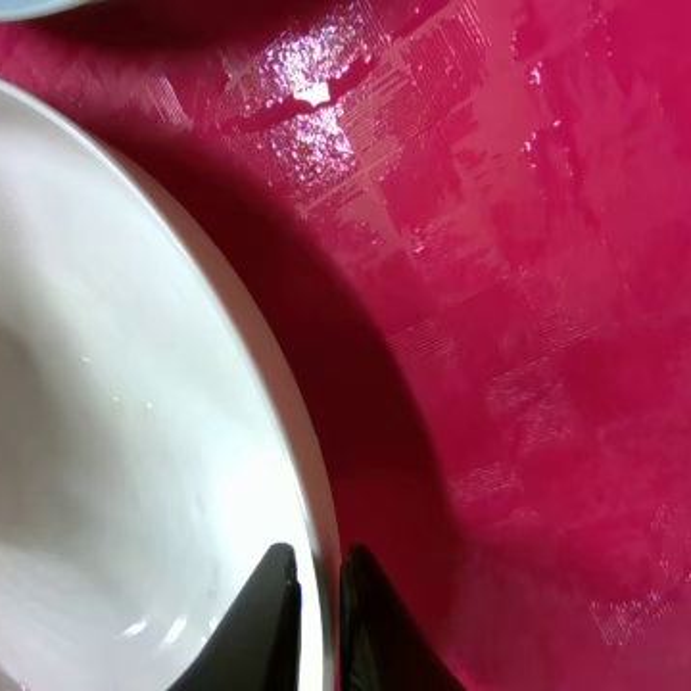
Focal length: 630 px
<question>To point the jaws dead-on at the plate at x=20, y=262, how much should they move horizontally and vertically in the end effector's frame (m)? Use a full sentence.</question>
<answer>In the gripper frame, pointing the fingers straight at the plate at x=20, y=262 calls for a shift of 0.065 m to the left and 0.031 m up.</answer>
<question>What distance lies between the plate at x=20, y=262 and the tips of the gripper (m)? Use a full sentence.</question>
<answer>The plate at x=20, y=262 is located 0.092 m from the end effector's fingertips.</answer>
